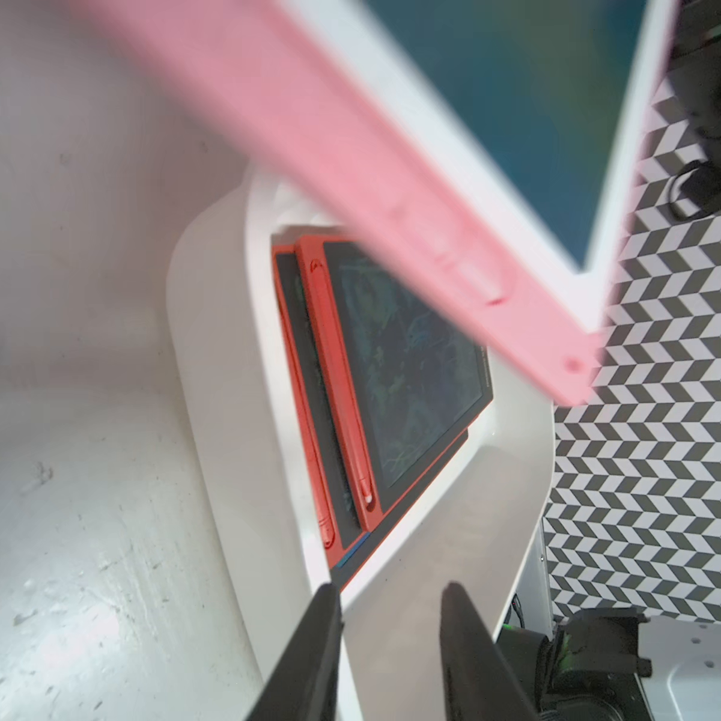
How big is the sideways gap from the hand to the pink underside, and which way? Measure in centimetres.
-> left by 0.7 centimeters
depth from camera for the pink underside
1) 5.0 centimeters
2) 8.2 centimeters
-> 1)
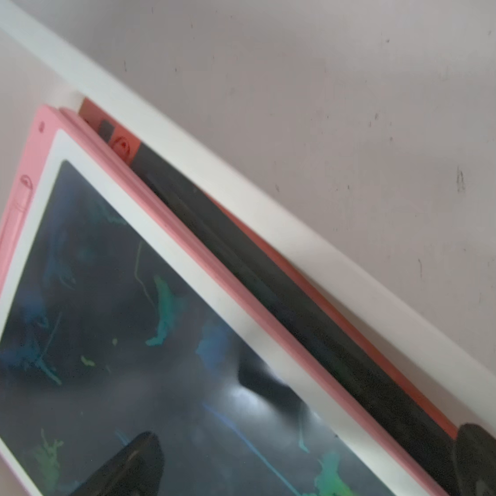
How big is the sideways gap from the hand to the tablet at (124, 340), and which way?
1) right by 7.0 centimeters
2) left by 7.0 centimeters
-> 2)
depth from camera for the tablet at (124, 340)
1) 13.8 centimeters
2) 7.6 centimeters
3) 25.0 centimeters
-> 1)
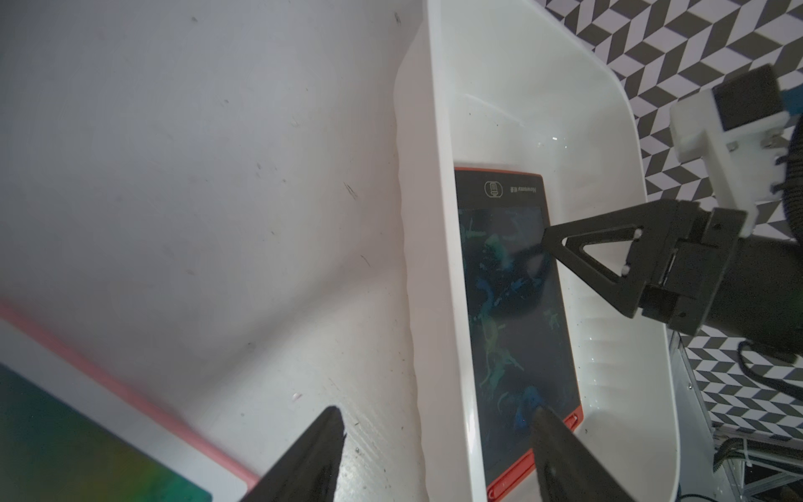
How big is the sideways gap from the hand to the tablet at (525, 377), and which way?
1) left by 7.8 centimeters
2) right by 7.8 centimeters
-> 2)
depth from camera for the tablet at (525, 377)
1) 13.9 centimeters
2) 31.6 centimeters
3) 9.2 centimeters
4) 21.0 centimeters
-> 4)
